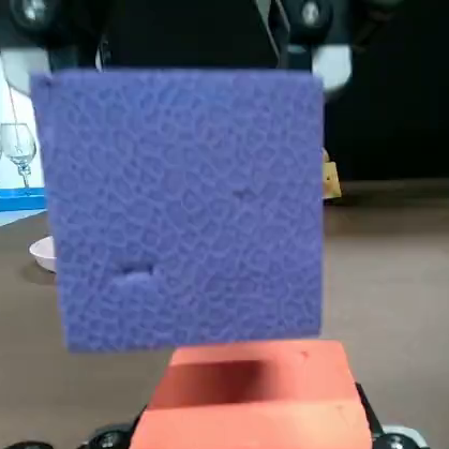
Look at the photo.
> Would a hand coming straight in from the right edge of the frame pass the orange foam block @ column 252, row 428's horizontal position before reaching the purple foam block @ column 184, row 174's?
yes
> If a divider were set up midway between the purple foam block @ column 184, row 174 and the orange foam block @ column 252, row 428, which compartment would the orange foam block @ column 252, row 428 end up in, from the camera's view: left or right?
right
